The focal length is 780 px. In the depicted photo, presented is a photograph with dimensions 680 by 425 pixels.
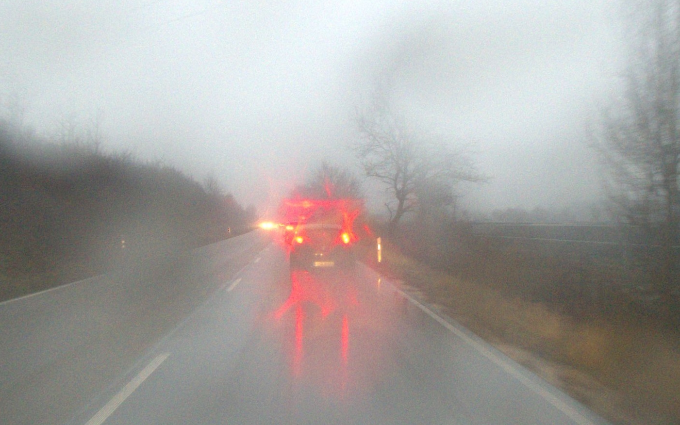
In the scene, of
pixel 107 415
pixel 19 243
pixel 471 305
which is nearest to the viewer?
pixel 107 415

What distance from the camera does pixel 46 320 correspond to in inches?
482

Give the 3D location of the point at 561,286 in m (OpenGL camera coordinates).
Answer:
(5.90, -1.88, -20.93)

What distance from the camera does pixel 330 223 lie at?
62.4 feet

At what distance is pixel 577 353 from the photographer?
364 inches

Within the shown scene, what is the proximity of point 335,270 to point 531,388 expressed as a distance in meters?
11.4

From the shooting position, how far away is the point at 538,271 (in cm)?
2216

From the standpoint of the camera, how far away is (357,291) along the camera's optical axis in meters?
18.5

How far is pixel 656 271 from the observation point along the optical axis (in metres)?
15.7

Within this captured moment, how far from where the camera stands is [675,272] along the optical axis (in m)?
15.5

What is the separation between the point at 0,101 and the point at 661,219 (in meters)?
23.0

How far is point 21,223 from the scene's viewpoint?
2847 cm

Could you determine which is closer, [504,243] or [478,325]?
[478,325]

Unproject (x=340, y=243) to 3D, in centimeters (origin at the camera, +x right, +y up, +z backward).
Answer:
(1, -70, -1872)

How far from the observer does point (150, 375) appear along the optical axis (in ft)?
26.2

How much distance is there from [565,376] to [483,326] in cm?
392

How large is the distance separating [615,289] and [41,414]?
1669 centimetres

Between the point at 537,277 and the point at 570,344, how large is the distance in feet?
40.9

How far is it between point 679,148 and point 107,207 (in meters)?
32.1

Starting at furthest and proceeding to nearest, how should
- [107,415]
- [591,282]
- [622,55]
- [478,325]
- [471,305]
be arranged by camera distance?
[591,282] → [622,55] → [471,305] → [478,325] → [107,415]

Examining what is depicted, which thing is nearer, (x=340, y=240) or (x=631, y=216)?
(x=631, y=216)

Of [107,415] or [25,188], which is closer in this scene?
[107,415]

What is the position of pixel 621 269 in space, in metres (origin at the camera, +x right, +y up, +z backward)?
(7.13, -1.38, -19.94)
